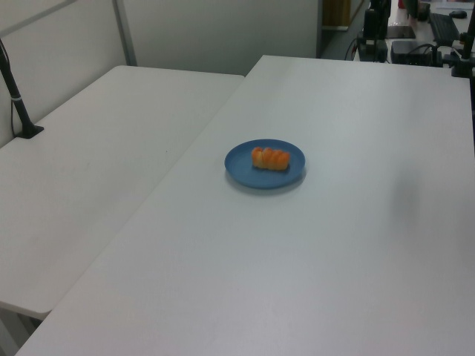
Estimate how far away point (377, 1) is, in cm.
96.5
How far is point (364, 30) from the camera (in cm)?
97.7
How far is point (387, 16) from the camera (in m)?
1.037
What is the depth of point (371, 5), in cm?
97.6
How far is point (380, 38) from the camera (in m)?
1.088
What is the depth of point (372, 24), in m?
0.965
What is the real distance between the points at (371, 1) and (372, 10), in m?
0.029
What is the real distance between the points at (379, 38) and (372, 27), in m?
0.134
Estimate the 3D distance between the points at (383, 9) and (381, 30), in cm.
9.4
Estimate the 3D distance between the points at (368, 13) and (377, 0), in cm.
3.7
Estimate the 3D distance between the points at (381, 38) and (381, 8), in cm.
11.1
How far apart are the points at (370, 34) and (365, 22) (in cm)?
2.8
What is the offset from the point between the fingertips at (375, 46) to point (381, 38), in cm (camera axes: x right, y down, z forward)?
2.1, -2.7, 2.7
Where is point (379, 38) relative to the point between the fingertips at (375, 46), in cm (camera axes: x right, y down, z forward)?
1.8, -2.8, 2.9
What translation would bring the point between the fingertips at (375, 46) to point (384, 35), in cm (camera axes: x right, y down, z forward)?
2.7, -3.2, 1.9
